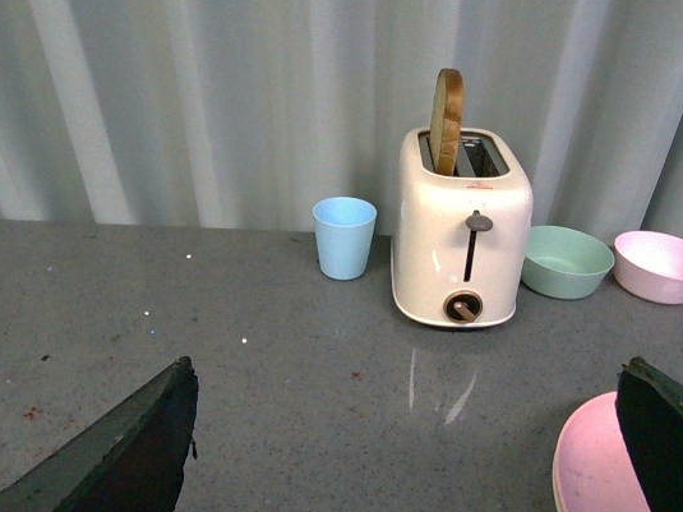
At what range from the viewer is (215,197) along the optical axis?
0.722 meters

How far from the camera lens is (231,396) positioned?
18.58 inches

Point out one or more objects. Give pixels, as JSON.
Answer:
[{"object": "pink round matte plate", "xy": [596, 499]}]

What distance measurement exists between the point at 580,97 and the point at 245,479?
0.588 metres

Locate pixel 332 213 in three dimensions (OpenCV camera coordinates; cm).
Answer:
(-1.1, -5.4, 65.7)

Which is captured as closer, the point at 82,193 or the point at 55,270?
the point at 55,270

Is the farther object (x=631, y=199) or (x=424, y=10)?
(x=631, y=199)

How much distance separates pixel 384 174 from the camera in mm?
719

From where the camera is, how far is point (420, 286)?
53.1cm

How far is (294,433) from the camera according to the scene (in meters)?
0.436

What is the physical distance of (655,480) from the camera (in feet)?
0.281

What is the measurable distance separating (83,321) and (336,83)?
40.6 centimetres

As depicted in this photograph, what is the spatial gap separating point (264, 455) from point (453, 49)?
19.78 inches

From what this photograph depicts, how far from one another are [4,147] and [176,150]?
22.9 centimetres

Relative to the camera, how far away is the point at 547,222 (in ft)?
2.428

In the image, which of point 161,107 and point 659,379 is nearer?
point 659,379

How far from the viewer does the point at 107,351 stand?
0.522m

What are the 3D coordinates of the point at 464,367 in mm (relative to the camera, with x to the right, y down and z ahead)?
(125, 113, 511)
